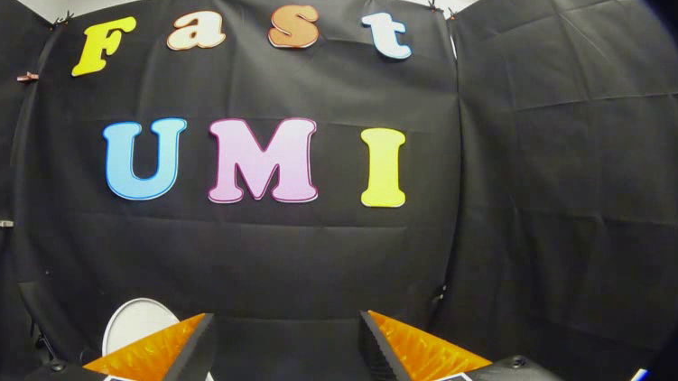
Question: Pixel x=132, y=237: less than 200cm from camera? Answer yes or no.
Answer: Yes

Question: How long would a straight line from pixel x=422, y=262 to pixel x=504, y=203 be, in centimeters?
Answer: 41.5

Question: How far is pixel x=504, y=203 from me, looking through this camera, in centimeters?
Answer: 96.4

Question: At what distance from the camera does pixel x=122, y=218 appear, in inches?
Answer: 33.1

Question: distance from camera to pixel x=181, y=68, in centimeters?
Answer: 90.6

